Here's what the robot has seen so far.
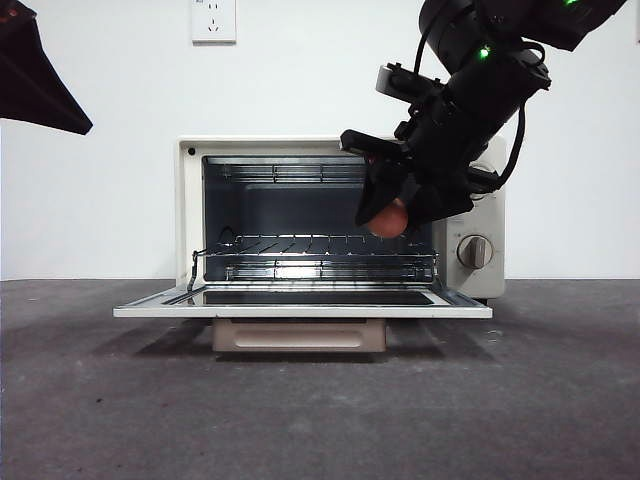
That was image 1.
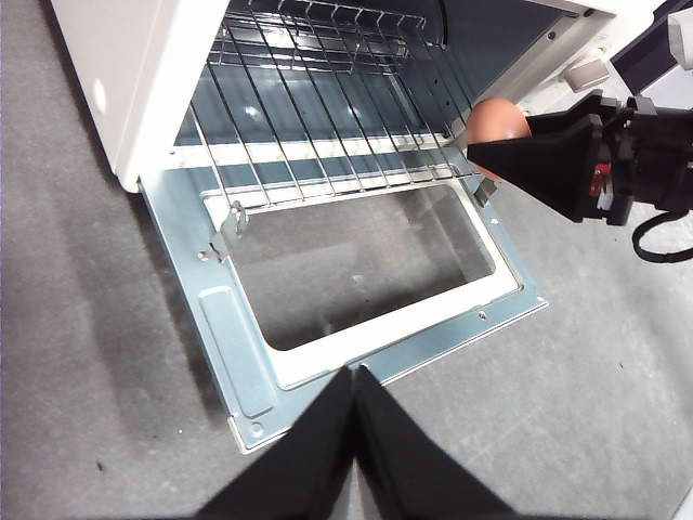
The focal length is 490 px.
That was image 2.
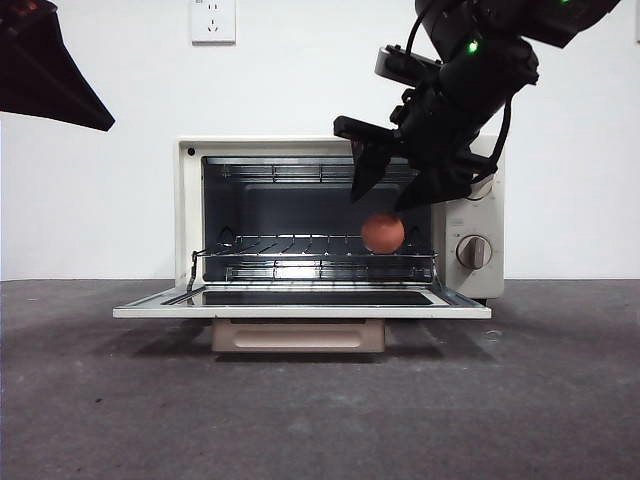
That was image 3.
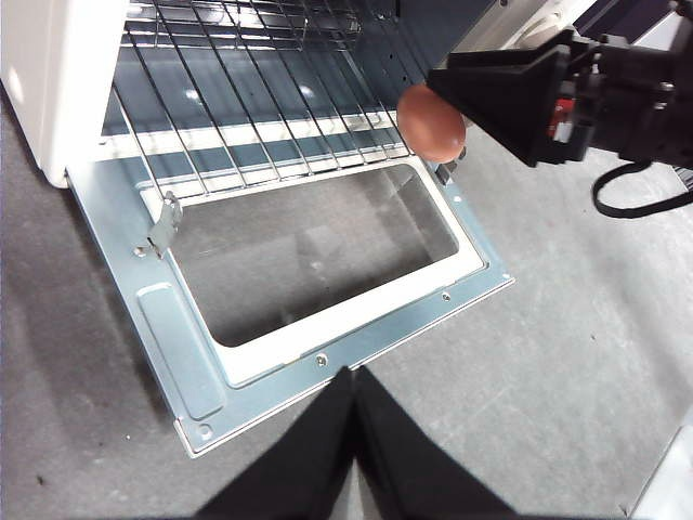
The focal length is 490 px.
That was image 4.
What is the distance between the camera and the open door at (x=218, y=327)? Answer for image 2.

around 0.261 meters

